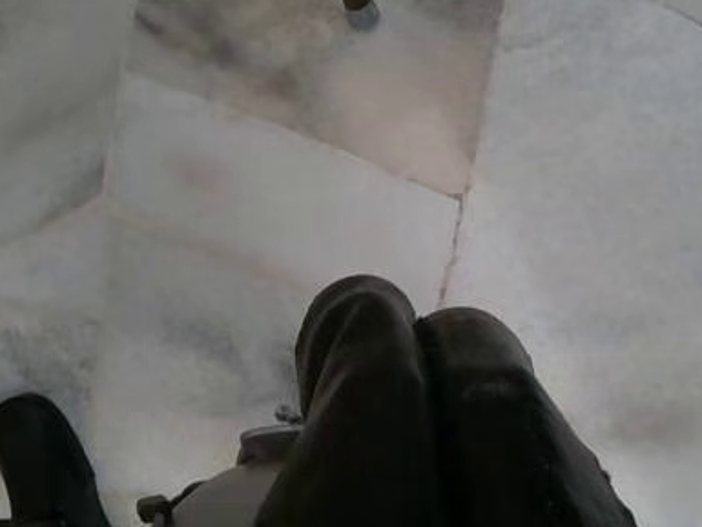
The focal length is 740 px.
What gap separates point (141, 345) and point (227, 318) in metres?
0.08

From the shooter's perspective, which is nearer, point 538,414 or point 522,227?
point 538,414

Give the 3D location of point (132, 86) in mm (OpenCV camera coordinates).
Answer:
(-186, -150, 643)

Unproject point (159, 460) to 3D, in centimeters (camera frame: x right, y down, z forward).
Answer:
(-16.5, 17.1, 63.9)

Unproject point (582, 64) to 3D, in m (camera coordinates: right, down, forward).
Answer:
(0.193, -0.166, 0.609)

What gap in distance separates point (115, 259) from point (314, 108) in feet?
0.70

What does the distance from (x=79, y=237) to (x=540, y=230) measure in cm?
39.5

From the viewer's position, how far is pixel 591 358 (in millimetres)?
614

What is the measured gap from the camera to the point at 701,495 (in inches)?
23.97

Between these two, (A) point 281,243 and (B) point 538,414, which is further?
(A) point 281,243

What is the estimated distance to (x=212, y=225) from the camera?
0.64 metres

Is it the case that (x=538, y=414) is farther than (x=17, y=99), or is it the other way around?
(x=17, y=99)

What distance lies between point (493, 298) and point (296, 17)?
28.9 centimetres

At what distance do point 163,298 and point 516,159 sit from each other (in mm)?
323

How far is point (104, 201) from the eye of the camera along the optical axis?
2.116 feet

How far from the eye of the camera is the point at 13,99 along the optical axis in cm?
65.2

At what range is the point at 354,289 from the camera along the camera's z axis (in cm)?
9.6

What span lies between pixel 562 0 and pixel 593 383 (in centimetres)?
32.3

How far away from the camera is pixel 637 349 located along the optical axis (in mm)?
611

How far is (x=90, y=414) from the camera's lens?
2.117 feet

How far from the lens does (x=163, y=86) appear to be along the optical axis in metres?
0.64
